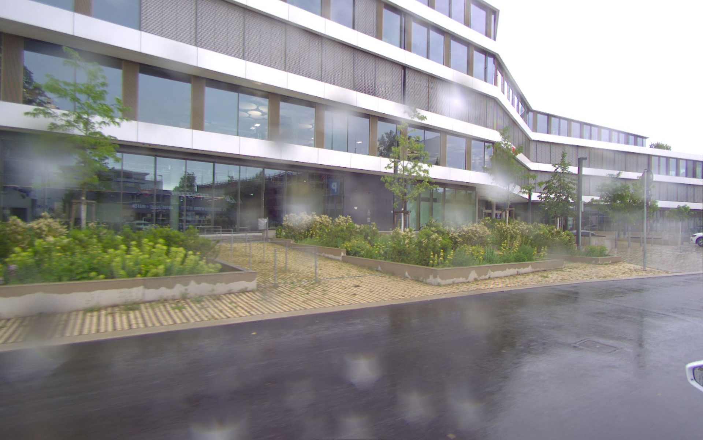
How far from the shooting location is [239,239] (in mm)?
16673

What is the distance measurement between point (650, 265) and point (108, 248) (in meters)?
15.4

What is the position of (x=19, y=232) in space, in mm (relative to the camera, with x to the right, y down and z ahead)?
(-8149, 225, 8772)

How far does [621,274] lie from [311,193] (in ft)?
105

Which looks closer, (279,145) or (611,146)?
(279,145)

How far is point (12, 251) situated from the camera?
25.9 feet

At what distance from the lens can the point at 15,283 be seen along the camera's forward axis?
21.3 feet

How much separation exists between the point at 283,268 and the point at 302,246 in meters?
4.50

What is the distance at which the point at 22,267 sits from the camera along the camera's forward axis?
7377 millimetres

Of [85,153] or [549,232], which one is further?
[549,232]

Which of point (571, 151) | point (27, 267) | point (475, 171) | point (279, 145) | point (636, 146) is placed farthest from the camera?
point (636, 146)

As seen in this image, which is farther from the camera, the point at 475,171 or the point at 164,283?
the point at 475,171

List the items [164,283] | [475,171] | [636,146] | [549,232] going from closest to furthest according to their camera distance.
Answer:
1. [164,283]
2. [549,232]
3. [475,171]
4. [636,146]

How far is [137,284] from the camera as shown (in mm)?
6170

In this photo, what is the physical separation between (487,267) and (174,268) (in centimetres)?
749

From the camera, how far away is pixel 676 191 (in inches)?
2532

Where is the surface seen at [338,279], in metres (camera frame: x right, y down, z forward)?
(-0.36, 1.27, 8.45)

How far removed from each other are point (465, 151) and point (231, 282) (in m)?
31.2

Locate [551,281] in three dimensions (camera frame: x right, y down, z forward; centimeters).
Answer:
(497, 143, 907)

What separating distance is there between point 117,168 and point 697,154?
88864 millimetres

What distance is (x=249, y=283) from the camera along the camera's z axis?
23.9ft

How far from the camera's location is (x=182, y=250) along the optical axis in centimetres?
747

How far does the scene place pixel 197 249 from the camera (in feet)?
27.3
